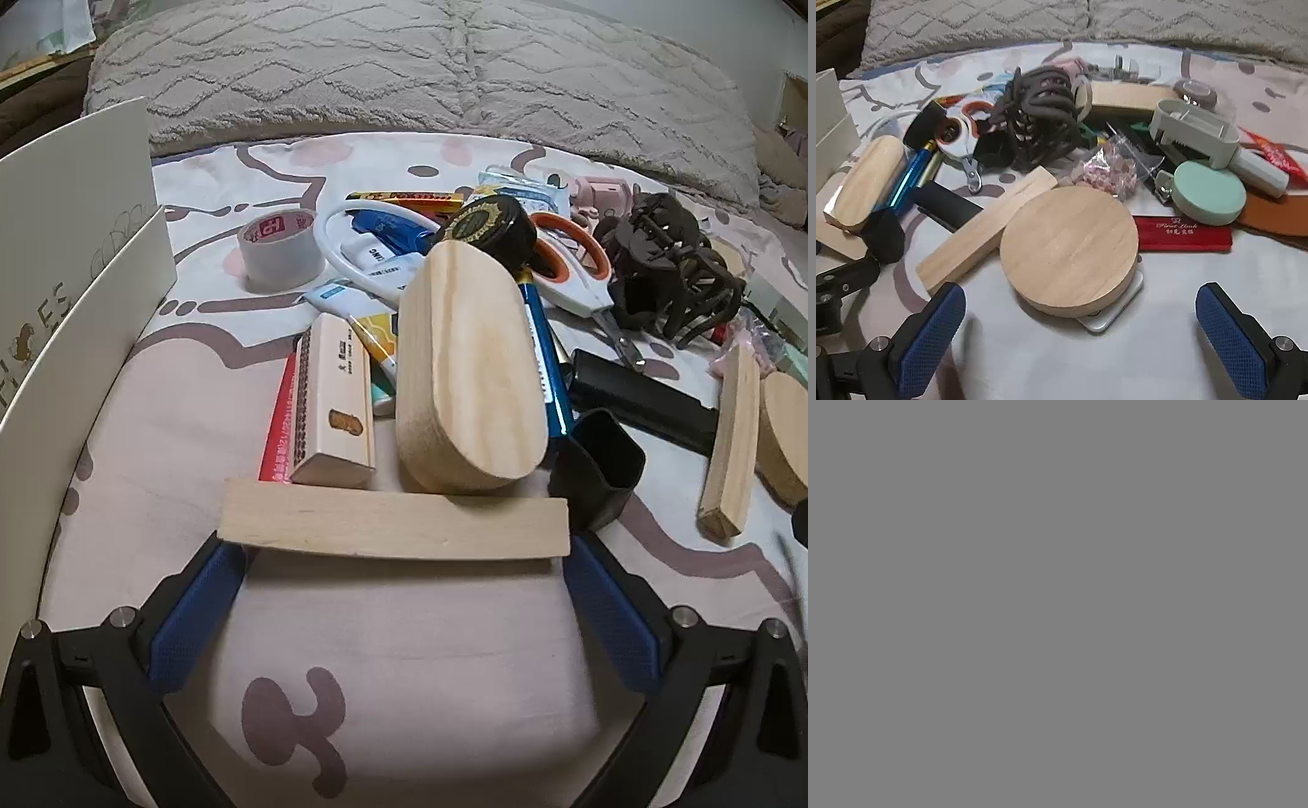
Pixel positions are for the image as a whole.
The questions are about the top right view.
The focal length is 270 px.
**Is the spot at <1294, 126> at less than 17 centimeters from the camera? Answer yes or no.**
No

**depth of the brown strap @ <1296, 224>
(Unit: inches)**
Depth: 5.1 inches.

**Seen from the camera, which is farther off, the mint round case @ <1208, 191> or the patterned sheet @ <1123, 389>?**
The mint round case, I'd say.

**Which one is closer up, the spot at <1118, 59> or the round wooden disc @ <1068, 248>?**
Should be the round wooden disc @ <1068, 248>.

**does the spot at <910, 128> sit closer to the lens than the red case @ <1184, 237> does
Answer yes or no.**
No

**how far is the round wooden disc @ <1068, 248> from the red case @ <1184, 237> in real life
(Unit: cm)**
Estimated: 6.6 centimeters.

